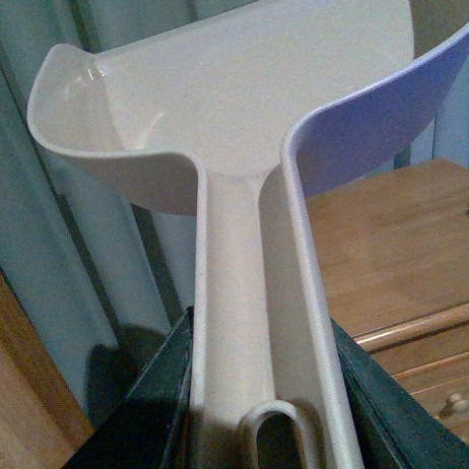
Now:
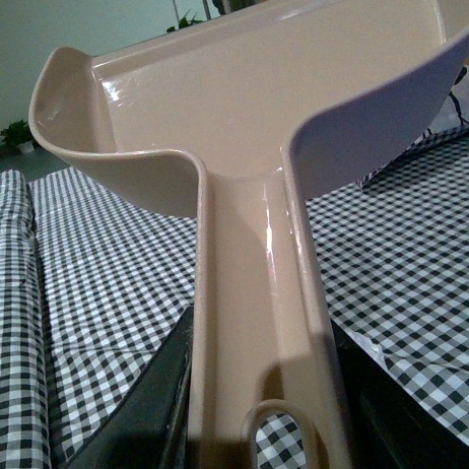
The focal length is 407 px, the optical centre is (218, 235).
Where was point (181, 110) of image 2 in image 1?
[178, 111]
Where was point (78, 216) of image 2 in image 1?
hidden
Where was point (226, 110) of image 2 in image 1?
[223, 111]
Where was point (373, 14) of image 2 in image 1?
[369, 15]
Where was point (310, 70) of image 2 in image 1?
[306, 71]
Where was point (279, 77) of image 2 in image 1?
[276, 78]
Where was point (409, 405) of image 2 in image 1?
on the gripper
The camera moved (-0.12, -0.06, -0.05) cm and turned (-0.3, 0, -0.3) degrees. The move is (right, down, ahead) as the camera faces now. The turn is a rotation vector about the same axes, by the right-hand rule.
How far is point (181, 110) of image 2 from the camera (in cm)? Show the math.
In image 1: (178, 111)
Lens distortion: small
With the camera's turn undone = (178, 111) rotated by (0.3, 0, 0.3) degrees = (179, 108)
Shift in x = 179 − 181 = -2 px, too small to triangulate
Depth by eye ≈ 23.1 cm
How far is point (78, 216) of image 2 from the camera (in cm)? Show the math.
In image 1: hidden, so can't triangulate
Depth by eye ≈ 105.5 cm
